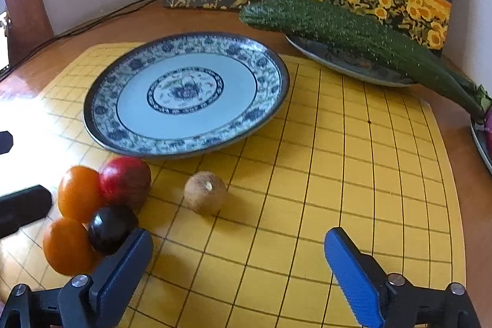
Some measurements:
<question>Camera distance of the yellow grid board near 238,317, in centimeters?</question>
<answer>Roughly 10.2 centimeters</answer>
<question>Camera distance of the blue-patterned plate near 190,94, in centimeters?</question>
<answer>Roughly 19.3 centimeters</answer>
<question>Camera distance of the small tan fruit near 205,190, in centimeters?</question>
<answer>Roughly 12.3 centimeters</answer>
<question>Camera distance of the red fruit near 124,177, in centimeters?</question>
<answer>Roughly 11.8 centimeters</answer>
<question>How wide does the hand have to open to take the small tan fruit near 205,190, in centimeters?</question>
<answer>Roughly 2.2 centimeters</answer>
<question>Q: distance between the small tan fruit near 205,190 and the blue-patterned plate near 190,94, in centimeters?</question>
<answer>Roughly 10.3 centimeters</answer>
